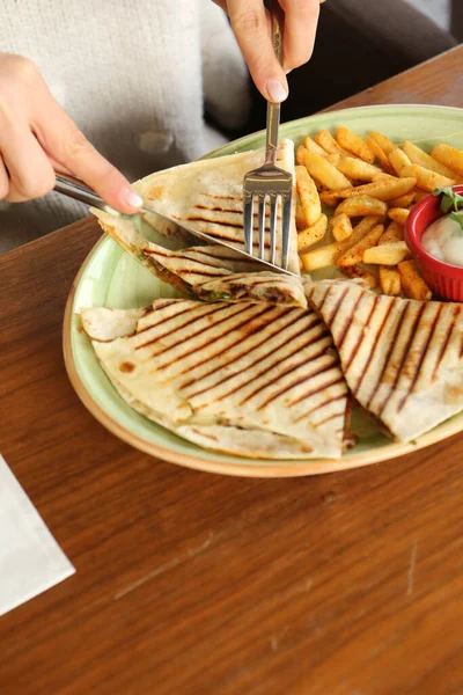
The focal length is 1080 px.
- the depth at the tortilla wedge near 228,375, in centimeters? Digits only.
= 53.2
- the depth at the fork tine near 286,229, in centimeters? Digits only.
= 58.7
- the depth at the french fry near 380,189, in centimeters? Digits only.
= 61.1
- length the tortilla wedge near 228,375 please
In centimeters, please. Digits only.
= 13.5
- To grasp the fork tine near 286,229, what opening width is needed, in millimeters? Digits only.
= 4
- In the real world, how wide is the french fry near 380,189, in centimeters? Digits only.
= 1.2
